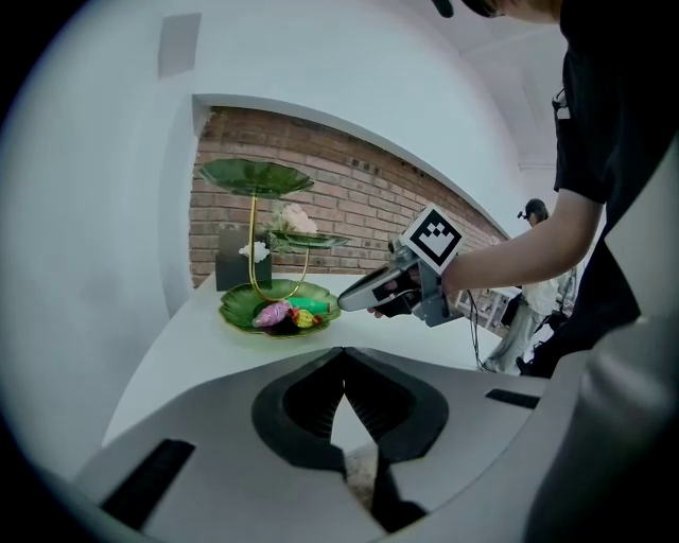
Please determine whether pixel (276, 174) is closer to the camera than pixel (315, 342).
yes
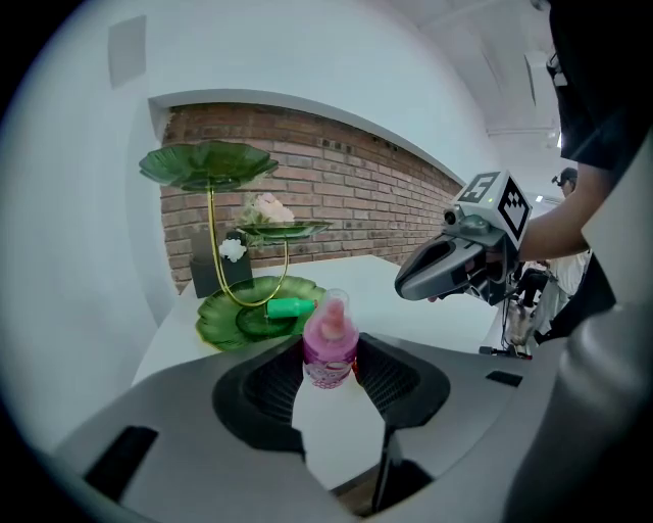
Please determine whether pixel (205, 186) is closer to the camera than pixel (442, 150).
yes
